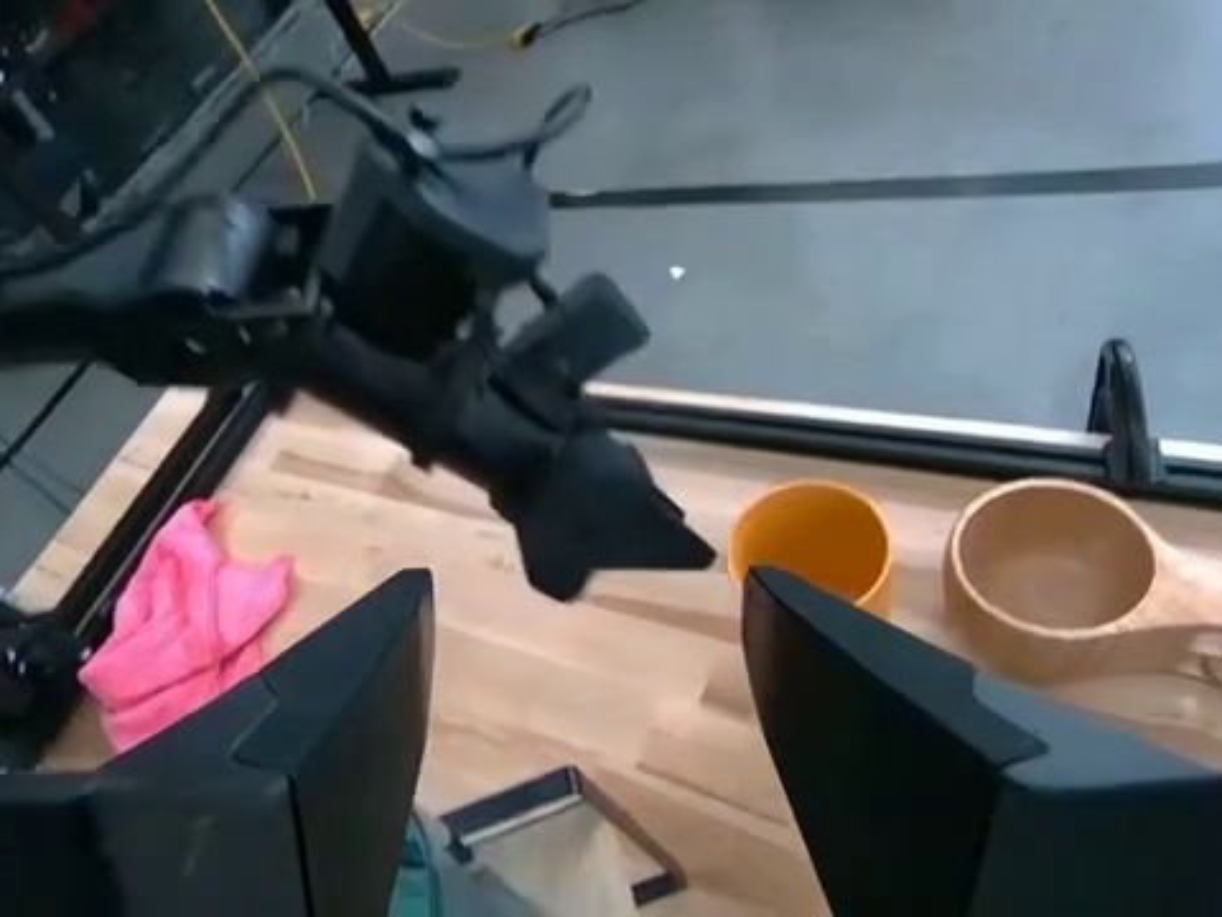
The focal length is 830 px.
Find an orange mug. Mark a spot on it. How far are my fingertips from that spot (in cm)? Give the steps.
Where the fingertips would meet: at (600, 603), depth: about 10.9 cm
Orange mug: at (813, 533), depth: about 45.8 cm
Forward = object depth - fingertip depth = 45.8 - 10.9 = 34.9 cm
Right of the fingertips: about 15.1 cm
Down from the fingertips: about 2.1 cm
Straight-line distance = sqrt(forward^2 + right^2 + down^2) = sqrt(34.9^2 + 15.1^2 + 2.1^2) = 38.1 cm
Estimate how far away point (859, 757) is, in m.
0.077
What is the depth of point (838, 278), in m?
1.829
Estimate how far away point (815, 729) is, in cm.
8.5
